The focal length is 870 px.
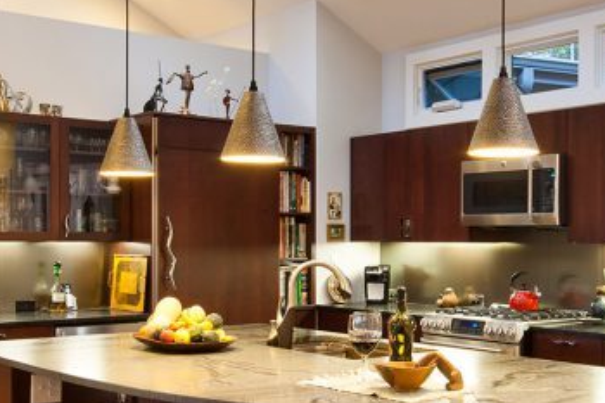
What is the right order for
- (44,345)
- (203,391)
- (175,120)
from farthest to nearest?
(175,120)
(44,345)
(203,391)

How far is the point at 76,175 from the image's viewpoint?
5.86m

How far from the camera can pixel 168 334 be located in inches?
136

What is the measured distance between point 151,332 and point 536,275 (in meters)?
2.99

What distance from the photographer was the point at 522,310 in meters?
5.12

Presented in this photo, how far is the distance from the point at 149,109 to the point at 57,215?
2.99ft

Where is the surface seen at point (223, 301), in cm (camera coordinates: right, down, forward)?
(-51, 66, 581)

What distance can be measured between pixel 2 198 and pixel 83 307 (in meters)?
0.97

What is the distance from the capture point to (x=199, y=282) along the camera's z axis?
573 centimetres

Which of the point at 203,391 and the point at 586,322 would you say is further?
the point at 586,322

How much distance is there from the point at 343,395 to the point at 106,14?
558 cm

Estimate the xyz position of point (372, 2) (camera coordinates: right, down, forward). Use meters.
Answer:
(0.50, -1.39, 6.21)

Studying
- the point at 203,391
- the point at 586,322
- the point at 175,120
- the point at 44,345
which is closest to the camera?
the point at 203,391

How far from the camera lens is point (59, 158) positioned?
577cm

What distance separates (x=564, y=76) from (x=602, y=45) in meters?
0.32

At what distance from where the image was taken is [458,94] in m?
6.25

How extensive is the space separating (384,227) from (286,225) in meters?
0.71

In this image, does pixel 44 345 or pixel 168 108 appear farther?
pixel 168 108

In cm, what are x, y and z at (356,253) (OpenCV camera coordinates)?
(42, 39, 661)

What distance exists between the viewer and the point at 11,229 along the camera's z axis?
5.57 metres

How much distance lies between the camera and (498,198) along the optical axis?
5.43 meters

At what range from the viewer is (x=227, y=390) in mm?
2568

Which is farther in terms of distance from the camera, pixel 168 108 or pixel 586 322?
pixel 168 108
